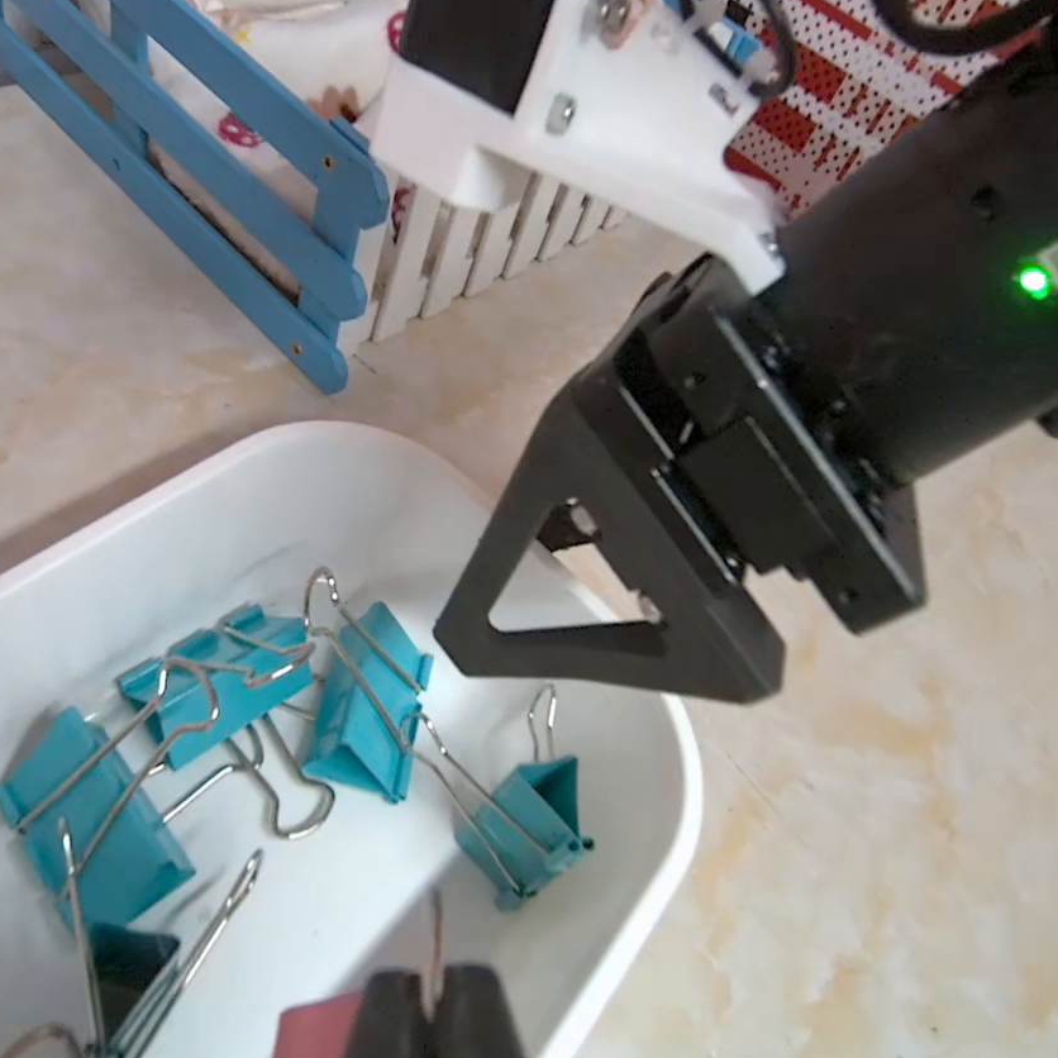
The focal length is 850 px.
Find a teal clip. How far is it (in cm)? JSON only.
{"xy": [252, 651], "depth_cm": 27.0}
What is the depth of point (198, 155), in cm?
35.4
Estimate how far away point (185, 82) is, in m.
0.370
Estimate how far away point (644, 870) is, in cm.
21.3
